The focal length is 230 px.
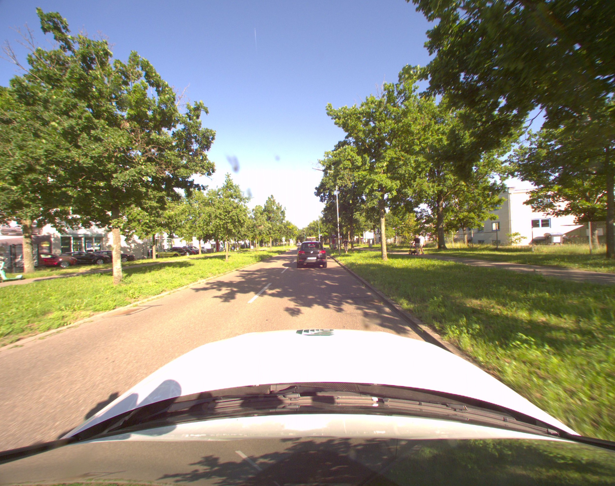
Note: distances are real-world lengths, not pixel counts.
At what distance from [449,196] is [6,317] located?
92.4ft

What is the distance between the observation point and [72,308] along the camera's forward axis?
238 inches

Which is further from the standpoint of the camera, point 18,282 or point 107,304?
point 18,282

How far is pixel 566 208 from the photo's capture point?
14738 mm

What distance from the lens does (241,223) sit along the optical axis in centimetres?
2390

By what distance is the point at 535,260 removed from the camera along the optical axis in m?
10.1

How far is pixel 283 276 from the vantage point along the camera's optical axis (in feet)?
34.8

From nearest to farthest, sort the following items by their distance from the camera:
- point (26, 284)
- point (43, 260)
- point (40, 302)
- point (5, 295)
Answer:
point (40, 302) < point (5, 295) < point (26, 284) < point (43, 260)

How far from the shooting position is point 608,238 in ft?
60.5

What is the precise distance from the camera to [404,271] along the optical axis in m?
9.67

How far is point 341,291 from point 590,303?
5.16 m

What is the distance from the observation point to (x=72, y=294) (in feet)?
24.9

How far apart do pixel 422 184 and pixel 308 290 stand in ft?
34.5

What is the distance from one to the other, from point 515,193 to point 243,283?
34.1m

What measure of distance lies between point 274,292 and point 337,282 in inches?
111

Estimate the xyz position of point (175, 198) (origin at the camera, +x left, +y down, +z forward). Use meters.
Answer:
(7.30, -2.27, 12.34)

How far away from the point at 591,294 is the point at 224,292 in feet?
29.9

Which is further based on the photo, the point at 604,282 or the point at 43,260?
the point at 43,260

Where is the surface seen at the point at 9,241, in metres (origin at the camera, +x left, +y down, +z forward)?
(28.59, -0.01, 21.74)

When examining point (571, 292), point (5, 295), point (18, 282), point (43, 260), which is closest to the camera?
point (571, 292)

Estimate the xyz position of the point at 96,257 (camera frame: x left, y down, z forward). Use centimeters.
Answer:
(2388, 178, 2549)

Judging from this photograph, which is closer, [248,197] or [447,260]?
[447,260]

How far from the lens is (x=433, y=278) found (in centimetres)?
818
